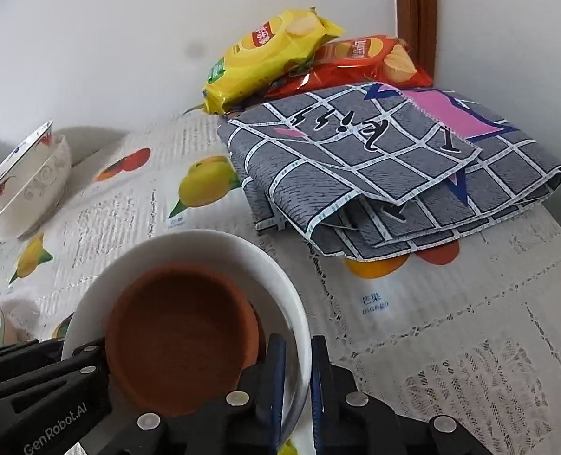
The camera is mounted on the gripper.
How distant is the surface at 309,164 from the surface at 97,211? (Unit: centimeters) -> 25.0 centimeters
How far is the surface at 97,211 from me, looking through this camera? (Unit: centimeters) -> 27.5 centimeters
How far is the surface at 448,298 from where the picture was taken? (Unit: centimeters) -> 14.7 centimeters
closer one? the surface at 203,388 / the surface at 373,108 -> the surface at 203,388
